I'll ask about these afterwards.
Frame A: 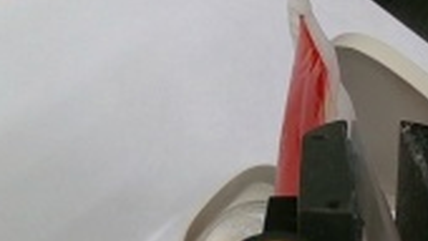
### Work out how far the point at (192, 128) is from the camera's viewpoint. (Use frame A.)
384 millimetres.

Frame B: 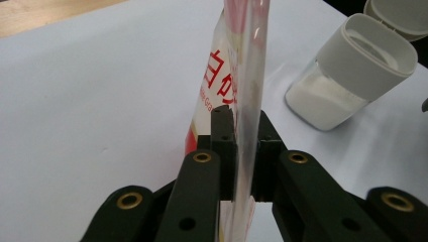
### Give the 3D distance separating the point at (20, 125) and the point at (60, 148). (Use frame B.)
39 millimetres.

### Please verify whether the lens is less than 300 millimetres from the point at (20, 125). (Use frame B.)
Yes.

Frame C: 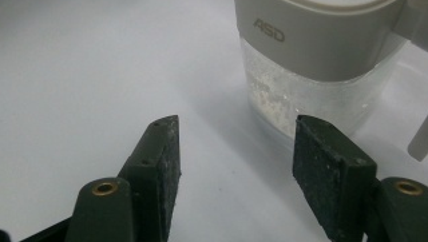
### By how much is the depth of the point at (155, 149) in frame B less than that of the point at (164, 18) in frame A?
235 millimetres.

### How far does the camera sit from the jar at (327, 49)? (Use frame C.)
111 millimetres.

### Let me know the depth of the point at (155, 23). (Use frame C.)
274 millimetres.

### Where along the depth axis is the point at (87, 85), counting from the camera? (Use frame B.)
215 millimetres.

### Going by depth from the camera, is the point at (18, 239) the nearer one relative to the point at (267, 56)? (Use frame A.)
Yes.

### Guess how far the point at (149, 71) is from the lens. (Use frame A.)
405 millimetres.

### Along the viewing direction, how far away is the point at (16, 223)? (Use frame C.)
189 millimetres.

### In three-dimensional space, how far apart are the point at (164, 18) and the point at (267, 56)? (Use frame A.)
82 millimetres.

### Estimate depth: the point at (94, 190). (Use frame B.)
170 millimetres.

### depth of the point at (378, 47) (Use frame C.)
110 millimetres.

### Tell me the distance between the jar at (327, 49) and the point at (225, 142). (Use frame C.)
98 millimetres.

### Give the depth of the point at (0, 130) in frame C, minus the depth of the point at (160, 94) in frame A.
-158 millimetres.

